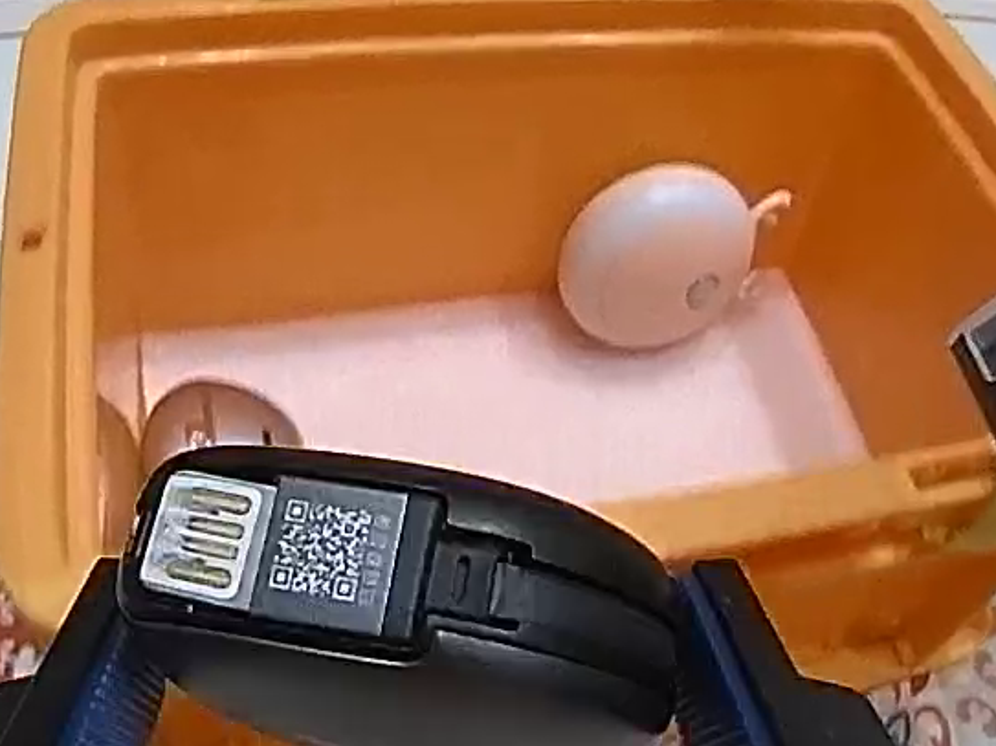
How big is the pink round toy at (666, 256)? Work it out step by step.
Real size ≈ 7.1 cm
Opposite edges: (638, 355), (694, 163)
Size in pixels = sqrt((694 - 638)^2 + (355 - 163)^2) = 200 px
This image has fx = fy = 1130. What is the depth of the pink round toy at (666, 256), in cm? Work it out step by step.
Distance from the camera = focal length * real size / size in pixels = 1130 * 7.1 / 200 = 40.1 cm
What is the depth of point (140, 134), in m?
0.328
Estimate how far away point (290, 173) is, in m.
0.352
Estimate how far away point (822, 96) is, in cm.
36.7
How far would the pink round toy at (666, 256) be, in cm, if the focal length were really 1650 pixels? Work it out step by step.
Distance from the camera = focal length * real size / size in pixels = 1650 * 7.1 / 200 = 58.6 cm
